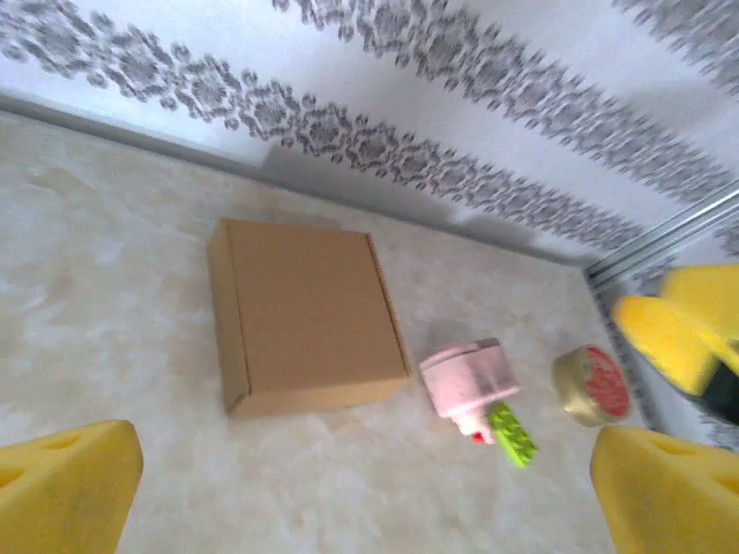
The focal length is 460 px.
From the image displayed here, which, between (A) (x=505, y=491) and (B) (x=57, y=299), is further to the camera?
(A) (x=505, y=491)

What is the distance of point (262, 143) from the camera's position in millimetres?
480

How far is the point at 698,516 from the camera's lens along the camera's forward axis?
0.217 ft

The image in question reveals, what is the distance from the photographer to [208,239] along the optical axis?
42.5 centimetres

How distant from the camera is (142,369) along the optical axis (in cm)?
34.0

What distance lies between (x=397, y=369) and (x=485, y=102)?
0.291m

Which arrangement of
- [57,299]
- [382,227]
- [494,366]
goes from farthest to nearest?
[382,227] > [494,366] > [57,299]

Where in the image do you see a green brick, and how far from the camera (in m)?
(512, 433), 0.481 m

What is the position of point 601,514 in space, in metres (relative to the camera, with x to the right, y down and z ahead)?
(0.270, 0.264, 0.508)

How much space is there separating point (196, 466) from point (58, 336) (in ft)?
0.448

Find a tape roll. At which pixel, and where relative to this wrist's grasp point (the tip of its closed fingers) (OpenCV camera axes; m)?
[591,384], offset (0.280, 0.093, 0.458)

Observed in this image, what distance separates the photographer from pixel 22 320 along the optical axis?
1.035 ft

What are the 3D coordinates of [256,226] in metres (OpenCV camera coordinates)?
(-0.091, -0.047, 0.394)

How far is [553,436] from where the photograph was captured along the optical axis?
530mm

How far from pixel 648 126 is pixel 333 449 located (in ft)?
1.665

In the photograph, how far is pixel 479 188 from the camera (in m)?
0.588

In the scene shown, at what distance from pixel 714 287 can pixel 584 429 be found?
459mm

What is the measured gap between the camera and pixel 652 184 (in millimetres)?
625

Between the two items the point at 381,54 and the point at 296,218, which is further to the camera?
the point at 296,218
